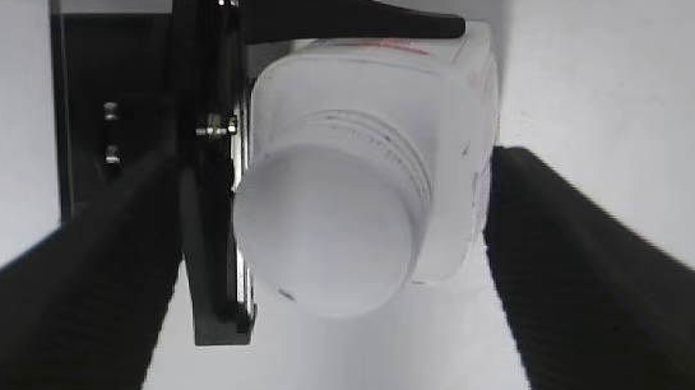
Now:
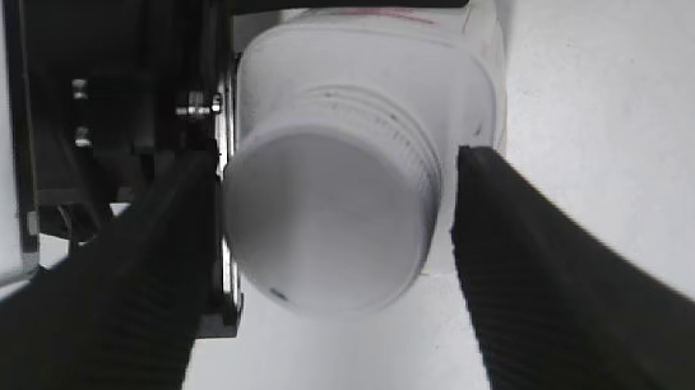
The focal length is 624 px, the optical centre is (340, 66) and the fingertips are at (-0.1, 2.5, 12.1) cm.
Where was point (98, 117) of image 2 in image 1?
[126, 137]
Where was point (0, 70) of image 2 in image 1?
[48, 97]
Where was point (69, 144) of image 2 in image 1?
[100, 161]
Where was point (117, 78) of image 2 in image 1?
[144, 101]
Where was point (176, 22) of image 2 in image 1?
[197, 50]
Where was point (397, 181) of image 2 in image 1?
[389, 195]
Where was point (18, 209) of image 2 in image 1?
[60, 218]
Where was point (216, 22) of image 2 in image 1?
[232, 50]
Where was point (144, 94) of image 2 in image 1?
[167, 116]
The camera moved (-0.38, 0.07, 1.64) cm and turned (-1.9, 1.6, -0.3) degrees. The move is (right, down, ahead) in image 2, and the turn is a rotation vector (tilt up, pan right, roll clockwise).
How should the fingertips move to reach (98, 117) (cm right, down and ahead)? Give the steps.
Match in image 1: (126, 137)
Lens distortion: small, but the parallax is too slight for a reliable depth
Estimated depth ≈ 15.7 cm
Right of the camera = (x - centre x) · depth / focal length = (98 - 340) · 15.7 / 624 = -6.1 cm
Down from the camera = (y - centre y) · depth / focal length = (117 - 66) · 15.7 / 624 = 1.3 cm
From the fingertips = (right, down, depth) - fingertips = (-6.1, 1.3, 15.7) - (-0.1, 2.5, 12.1) = (-6.0, -1.2, 3.6) cm
Is that point where the fingertips would close? no
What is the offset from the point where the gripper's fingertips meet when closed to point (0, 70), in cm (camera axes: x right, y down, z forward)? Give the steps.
Match in image 1: (48, 97)
Lens distortion: small
Corrected for the turn = (48, 97) rotated by (1.9, -1.6, 0.3) degrees = (27, 75)
Shift in x = 27 - 0 = 27 px
Pixels from centre = 27 - 340 = -313 px
Depth = (focal length · move right - pixels from centre · move ahead) / shift = (624 · (-0.38) - (-313) · 1.64) / 27 = (-237.12 - (-513.32)) / 27 = 276.2 / 27 = 10.2 cm
Right of the camera = (x - centre x) · depth / focal length = (0 - 340) · 10.2 / 624 = -5.6 cm
Down from the camera = (y - centre y) · depth / focal length = (70 - 66) · 10.2 / 624 = 0.1 cm
From the fingertips = (right, down, depth) - fingertips = (-5.6, 0.1, 10.2) - (-0.1, 2.5, 12.1) = (-5.5, -2.4, -1.9) cm
Is that point where the fingertips would close? no
